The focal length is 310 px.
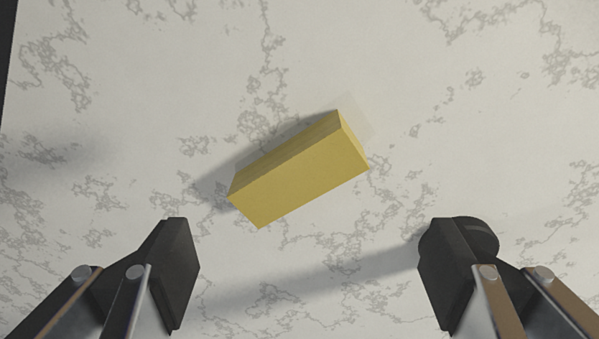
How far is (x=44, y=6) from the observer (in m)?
0.26

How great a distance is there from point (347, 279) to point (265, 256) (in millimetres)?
120

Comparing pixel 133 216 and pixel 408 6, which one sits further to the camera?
pixel 133 216

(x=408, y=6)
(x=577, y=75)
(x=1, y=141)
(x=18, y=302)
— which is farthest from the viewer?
(x=18, y=302)

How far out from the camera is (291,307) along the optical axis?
1.507ft

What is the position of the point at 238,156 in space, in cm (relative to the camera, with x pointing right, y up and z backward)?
(-6.5, 1.3, -32.8)

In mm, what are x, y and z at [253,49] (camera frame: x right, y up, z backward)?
(-40, 106, -271)

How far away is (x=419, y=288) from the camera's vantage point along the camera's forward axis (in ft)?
1.42

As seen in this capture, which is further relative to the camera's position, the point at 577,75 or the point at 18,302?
the point at 18,302

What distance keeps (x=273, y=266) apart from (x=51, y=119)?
0.30 metres

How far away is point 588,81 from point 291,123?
27.5cm

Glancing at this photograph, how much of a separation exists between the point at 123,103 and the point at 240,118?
115 millimetres

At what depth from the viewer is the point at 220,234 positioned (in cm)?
38.7

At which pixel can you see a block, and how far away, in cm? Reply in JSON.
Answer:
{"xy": [298, 171], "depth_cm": 28.3}

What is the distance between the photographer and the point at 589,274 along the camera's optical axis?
41.0 centimetres

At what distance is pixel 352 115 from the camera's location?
0.30 meters

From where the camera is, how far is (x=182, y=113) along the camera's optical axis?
11.97 inches

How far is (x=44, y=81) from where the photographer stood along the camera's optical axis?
11.42 inches
